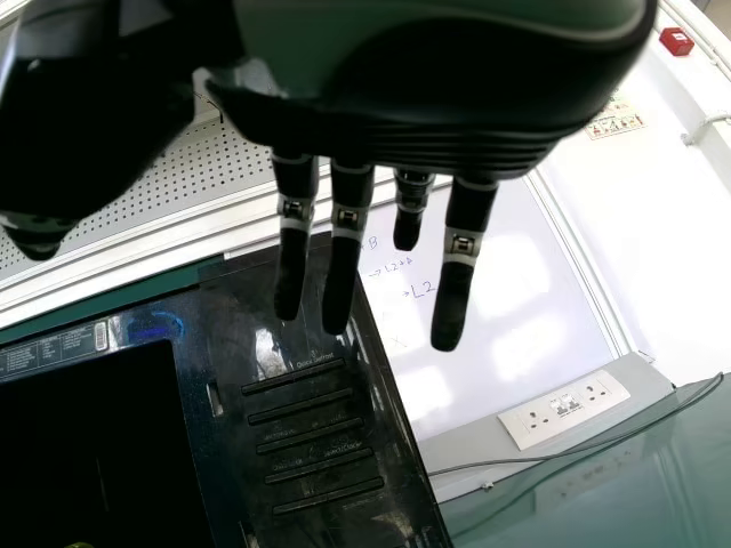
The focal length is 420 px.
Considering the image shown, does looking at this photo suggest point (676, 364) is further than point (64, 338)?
Yes

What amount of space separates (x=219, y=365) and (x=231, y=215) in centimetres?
63.8

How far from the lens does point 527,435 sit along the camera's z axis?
1.902 ft

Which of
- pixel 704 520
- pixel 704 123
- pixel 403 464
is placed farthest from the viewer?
pixel 704 123

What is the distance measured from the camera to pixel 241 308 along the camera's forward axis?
0.277 meters

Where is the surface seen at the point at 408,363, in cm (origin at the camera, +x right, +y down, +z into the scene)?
(4.4, 19.1, 66.9)

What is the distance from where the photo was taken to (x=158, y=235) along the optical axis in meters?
0.830

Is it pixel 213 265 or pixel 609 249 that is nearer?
pixel 213 265

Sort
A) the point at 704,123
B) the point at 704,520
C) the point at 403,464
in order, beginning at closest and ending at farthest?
1. the point at 403,464
2. the point at 704,520
3. the point at 704,123

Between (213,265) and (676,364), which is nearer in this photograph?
(213,265)

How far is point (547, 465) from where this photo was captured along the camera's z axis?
0.529 metres

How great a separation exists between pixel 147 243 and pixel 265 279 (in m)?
0.686

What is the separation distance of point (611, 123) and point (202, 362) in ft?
2.960

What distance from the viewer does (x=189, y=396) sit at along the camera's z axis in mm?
251

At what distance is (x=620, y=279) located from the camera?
680 mm

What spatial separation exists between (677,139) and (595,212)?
310mm

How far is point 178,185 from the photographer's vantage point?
893 mm

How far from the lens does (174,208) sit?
862mm

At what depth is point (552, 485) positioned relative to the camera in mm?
527

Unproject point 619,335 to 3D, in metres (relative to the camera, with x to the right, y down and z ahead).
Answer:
(0.413, 0.153, 0.646)

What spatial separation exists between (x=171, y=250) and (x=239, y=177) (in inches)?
8.58

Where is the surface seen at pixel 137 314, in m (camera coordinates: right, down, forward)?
(-0.182, 0.050, 0.278)

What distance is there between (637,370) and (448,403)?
329 millimetres
